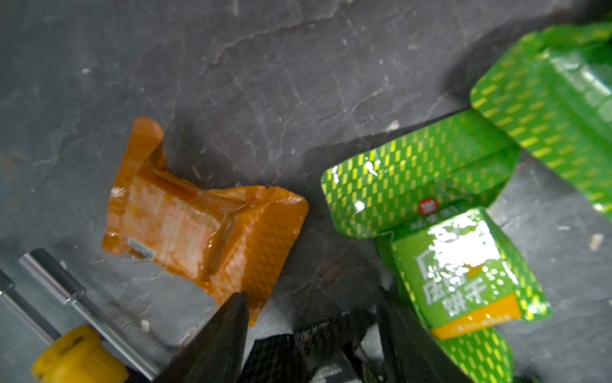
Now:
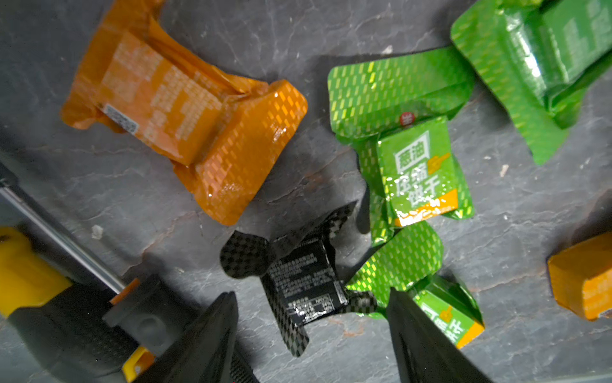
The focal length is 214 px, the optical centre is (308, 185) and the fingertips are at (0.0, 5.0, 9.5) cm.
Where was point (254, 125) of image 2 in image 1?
[256, 235]
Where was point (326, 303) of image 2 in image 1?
out of view
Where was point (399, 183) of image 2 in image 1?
[429, 290]
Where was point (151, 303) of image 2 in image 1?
out of view
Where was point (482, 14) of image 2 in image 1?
[513, 71]
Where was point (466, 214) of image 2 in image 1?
[538, 314]
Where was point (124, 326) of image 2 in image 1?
out of view
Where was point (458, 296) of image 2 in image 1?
out of view
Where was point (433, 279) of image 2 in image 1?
out of view
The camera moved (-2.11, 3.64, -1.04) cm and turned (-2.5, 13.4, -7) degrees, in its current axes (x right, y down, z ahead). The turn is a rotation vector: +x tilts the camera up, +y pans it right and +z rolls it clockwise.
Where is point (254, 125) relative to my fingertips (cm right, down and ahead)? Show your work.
Same point in image 1: (256, 235)
Lens distortion: small
Corrected for the turn = (256, 235) rotated by (2.5, -13.4, 7) degrees = (194, 219)
Disparity in y = 219 - 125 = 94 px
Pixels from centre = 219 - 185 = 34 px
Depth = (focal length * move down - pixels from centre * move ahead) / disparity = (214 * 3.64 - 34 * (-1.04)) / 94 = (778.96 - (-35.36)) / 94 = 814.32 / 94 = 8.7 cm
Right of the camera = (x - centre x) * depth / focal length = (254 - 308) * 8.7 / 214 = -2.2 cm
Down from the camera = (y - centre y) * depth / focal length = (125 - 185) * 8.7 / 214 = -2.4 cm
From the fingertips = (right, down, depth) - fingertips = (-2.2, -2.4, 8.7) - (0.0, 5.0, 9.5) = (-2.2, -7.4, -0.8) cm
Between the fingers? no
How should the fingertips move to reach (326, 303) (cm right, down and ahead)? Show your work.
Same point in image 1: out of view, so can't triangulate
Depth by eye ~ 10.5 cm
Right of the camera ~ 0.9 cm
Down from the camera ~ 5.4 cm
From the fingertips = (right, down, depth) - fingertips = (0.9, 5.4, 10.5) - (0.0, 5.0, 9.5) = (0.9, 0.4, 1.0) cm
Between the fingers? maybe
